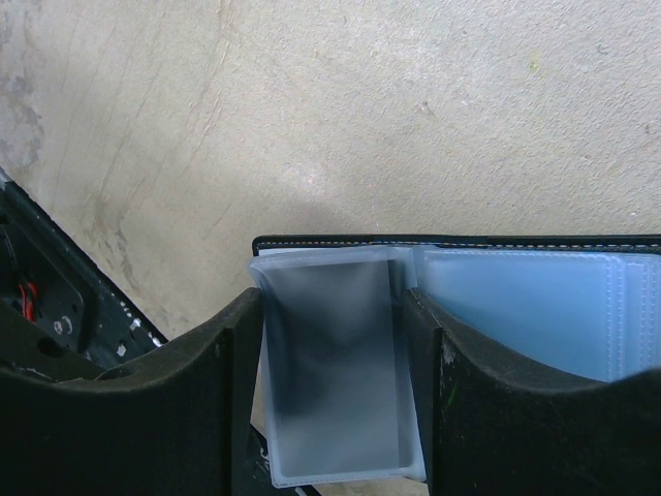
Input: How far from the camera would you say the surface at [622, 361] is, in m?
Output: ~0.117 meters.
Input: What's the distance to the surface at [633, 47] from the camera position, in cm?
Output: ~10.5 centimeters.
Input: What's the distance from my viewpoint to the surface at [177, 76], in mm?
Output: ~193 millimeters.
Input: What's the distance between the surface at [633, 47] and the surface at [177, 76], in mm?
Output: ~181 millimeters.
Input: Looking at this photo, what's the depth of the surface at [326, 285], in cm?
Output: ~14.9 centimeters.
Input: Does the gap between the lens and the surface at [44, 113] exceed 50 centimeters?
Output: No.
